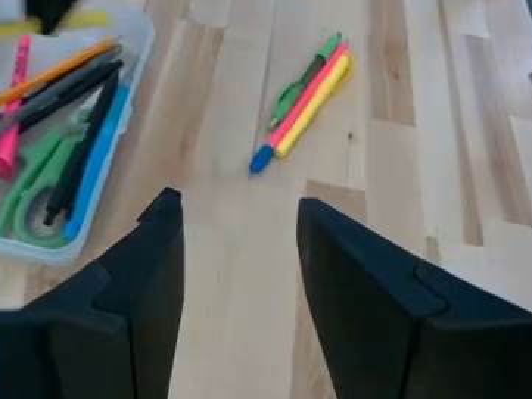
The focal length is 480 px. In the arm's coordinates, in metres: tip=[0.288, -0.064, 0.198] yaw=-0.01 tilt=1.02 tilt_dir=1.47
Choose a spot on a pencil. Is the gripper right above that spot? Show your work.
Pencil: pixel (103, 46)
Spot straight below the gripper: (172, 397)
Error right in the image ≈ -0.070 m
Error up in the image ≈ 0.252 m
Image right, in the arm's axes = (cos(yaw), sin(yaw)) = (cos(-0.01), sin(-0.01)) = (1.000, -0.010)
Image up, in the arm's axes = (-sin(yaw), cos(yaw)) = (0.010, 1.000)
Move = error right × image right + error up × image up = -0.070 × (1.000, -0.010) + 0.252 × (0.010, 1.000) = (-0.067, 0.253) m
Target = tip + move = (0.288, -0.064) + (-0.067, 0.253) = (0.221, 0.189) m
Length of the move = √((-0.067)² + 0.253²) = 0.262 m
Lined up (within 0.02 m)? 0.262 ≥ 0.02, so no
